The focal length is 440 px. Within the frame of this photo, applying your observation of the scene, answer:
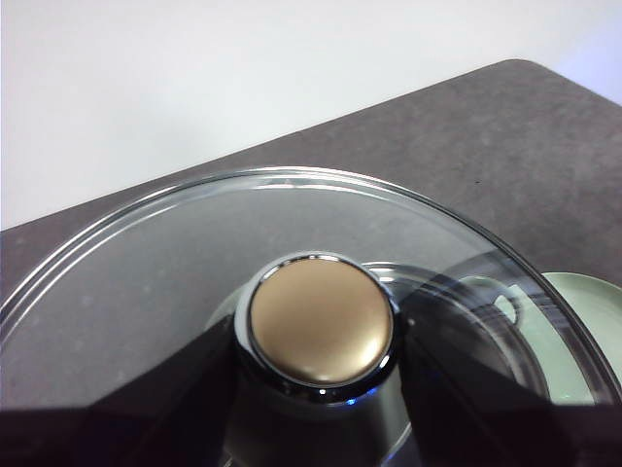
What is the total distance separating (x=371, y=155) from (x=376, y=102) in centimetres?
17.1

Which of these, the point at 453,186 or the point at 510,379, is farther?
the point at 453,186

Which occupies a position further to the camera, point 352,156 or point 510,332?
point 352,156

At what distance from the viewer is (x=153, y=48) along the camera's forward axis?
642 millimetres

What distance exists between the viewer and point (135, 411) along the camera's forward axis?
7.7 centimetres

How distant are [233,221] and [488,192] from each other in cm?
60.6

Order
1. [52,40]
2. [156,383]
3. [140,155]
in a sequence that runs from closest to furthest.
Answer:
1. [156,383]
2. [52,40]
3. [140,155]

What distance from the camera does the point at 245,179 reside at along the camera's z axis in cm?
20.5

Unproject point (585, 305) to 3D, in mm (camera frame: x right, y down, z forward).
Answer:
(329, 87, 546)

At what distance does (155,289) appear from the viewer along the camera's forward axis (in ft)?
0.627

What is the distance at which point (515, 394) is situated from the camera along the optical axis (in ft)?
0.271

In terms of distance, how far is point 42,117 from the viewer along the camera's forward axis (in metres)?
0.624

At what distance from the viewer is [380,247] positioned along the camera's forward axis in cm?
19.9

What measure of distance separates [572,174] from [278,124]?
51.6 centimetres

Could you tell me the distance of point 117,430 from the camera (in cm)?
6.5

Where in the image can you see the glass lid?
(193, 263)

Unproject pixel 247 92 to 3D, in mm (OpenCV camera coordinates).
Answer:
(-121, -242, 757)

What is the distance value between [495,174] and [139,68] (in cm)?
58.5
